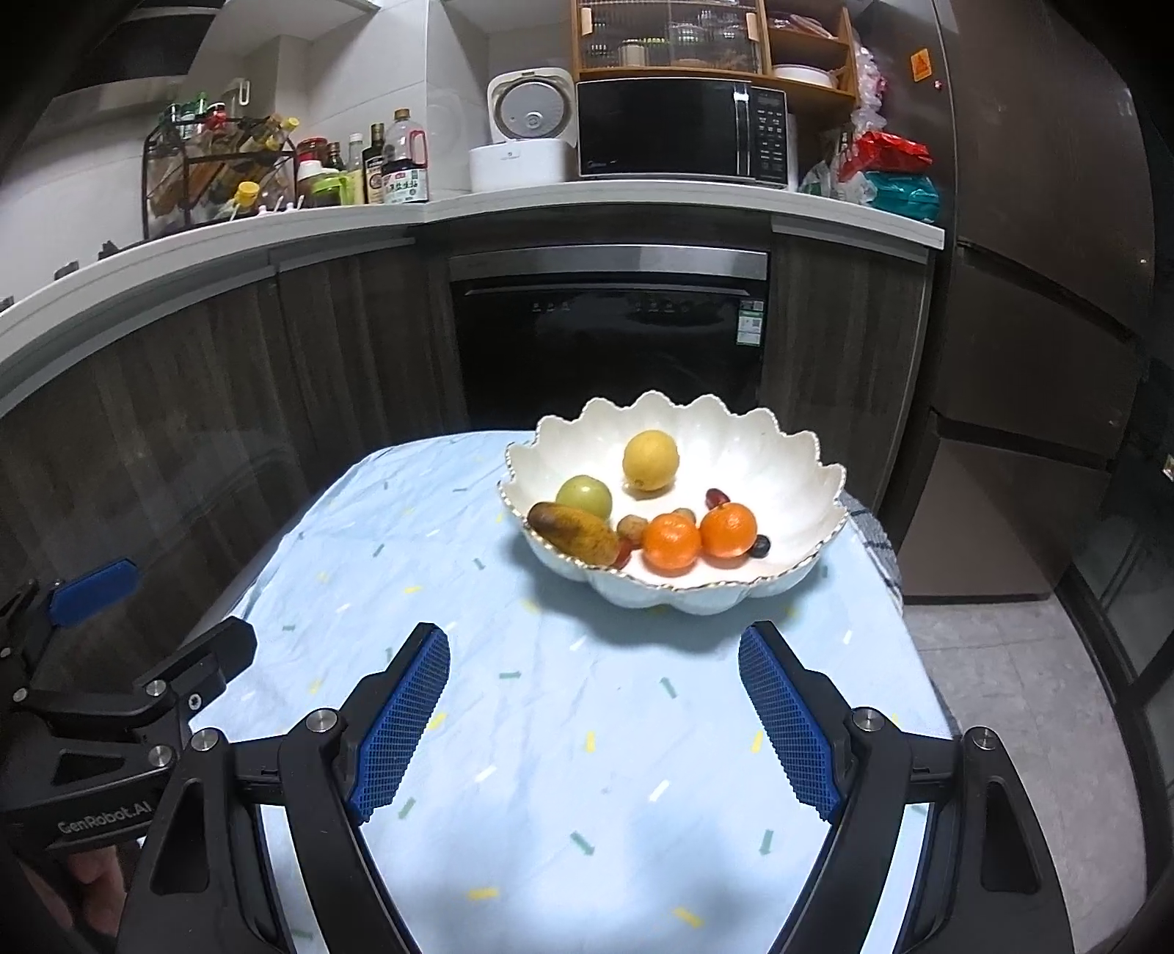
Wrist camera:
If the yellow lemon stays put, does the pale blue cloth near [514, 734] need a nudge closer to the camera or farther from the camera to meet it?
Farther

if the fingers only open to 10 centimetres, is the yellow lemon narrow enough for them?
Yes

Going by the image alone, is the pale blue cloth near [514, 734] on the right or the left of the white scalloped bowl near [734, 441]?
Left

